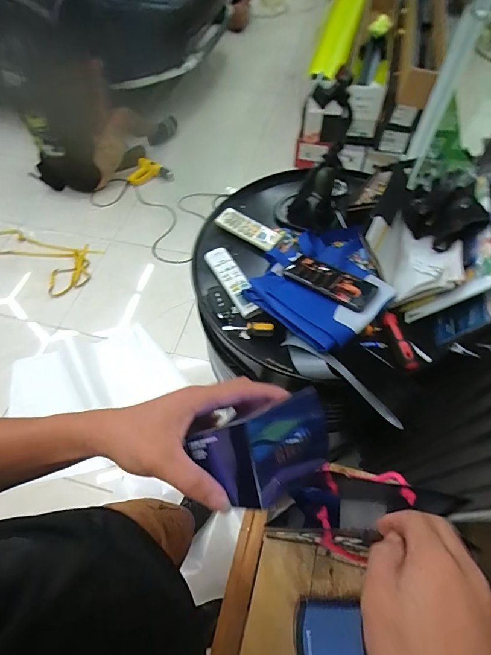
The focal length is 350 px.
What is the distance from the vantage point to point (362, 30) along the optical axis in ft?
6.671

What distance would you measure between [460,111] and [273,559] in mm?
2376

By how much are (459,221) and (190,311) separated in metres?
1.274

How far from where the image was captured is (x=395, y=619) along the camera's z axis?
0.693 ft

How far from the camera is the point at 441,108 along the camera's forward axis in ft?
5.123

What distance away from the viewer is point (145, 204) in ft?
7.484

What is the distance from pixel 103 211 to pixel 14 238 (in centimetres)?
60.6

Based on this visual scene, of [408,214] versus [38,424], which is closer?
[38,424]

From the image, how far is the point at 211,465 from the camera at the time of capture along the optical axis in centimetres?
27.4

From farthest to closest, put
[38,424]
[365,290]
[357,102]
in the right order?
[357,102], [365,290], [38,424]

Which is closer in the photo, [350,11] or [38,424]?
[38,424]

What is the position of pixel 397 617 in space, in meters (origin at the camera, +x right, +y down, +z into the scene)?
(0.092, 0.175, 0.212)

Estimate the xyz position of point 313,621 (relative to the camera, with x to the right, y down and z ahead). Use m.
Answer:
(0.097, 0.417, 0.498)

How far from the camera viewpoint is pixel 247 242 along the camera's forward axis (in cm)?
77.2

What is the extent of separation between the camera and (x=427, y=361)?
60.2 cm

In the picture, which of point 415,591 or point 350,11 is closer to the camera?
point 415,591

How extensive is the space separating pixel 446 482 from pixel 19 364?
188.5 centimetres

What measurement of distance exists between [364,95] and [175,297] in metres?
1.379

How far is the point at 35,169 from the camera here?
7.657 ft

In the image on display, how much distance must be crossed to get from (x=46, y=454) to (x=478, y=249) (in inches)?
25.58

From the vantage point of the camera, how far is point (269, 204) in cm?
86.1

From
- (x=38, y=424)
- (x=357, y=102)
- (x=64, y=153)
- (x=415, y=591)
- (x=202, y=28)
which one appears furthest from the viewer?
(x=202, y=28)

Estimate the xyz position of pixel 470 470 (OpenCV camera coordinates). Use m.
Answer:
(0.397, 0.252, 0.616)
